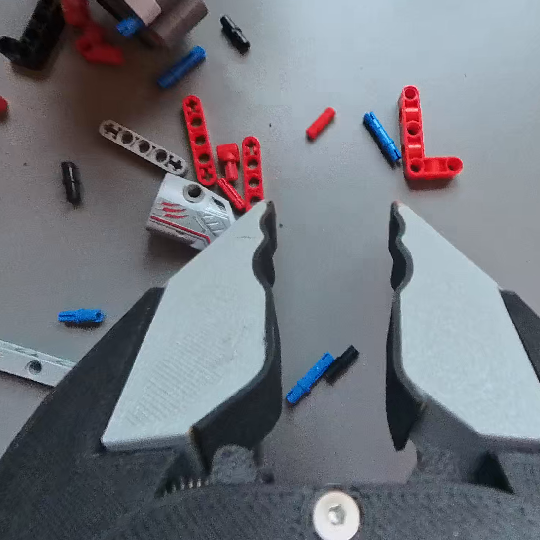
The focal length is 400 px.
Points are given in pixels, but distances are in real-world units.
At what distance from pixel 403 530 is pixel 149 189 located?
0.514 feet

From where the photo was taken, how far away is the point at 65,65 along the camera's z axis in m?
0.181

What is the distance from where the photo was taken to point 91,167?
0.178 meters

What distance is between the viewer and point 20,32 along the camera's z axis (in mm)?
184

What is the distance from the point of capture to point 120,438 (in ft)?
0.226

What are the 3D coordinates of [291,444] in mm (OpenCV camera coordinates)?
(11, 68, 162)

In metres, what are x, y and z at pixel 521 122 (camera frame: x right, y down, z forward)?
(0.113, -0.066, 0.156)

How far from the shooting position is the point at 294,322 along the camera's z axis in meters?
0.165

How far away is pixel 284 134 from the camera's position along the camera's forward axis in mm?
169

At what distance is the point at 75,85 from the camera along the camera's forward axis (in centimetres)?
18.1

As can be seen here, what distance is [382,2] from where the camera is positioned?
16.6 cm

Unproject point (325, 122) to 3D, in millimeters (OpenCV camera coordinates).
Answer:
(26, -64, 164)

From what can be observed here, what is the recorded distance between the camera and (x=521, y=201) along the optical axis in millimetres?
155
